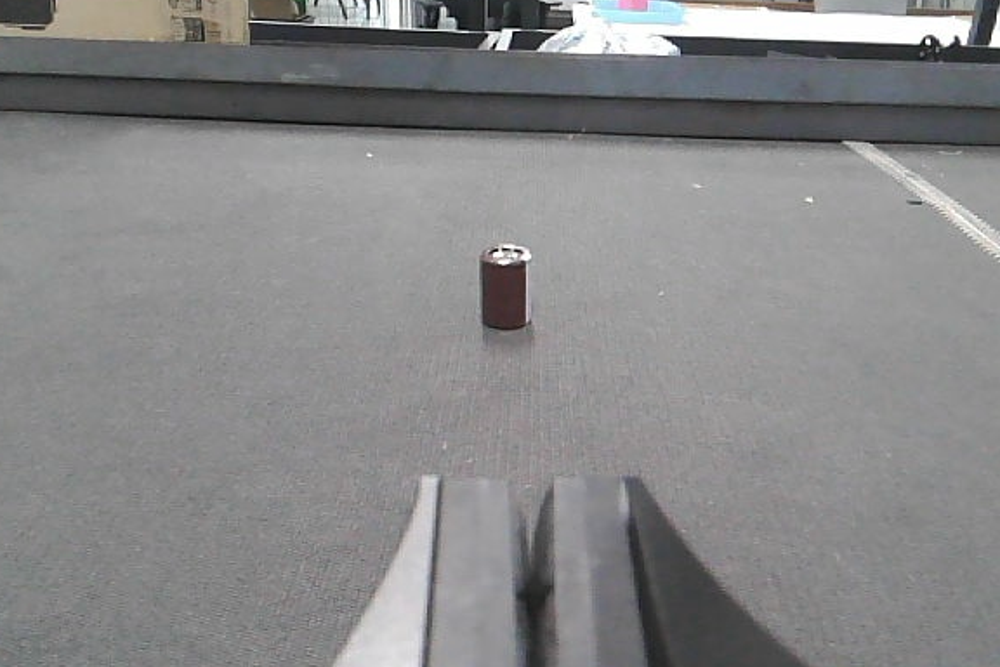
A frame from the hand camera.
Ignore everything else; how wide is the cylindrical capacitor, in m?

0.027

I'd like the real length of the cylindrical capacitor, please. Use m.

0.052

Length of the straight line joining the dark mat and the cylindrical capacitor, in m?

0.153

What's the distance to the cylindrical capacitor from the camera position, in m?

0.497

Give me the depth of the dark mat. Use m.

0.442

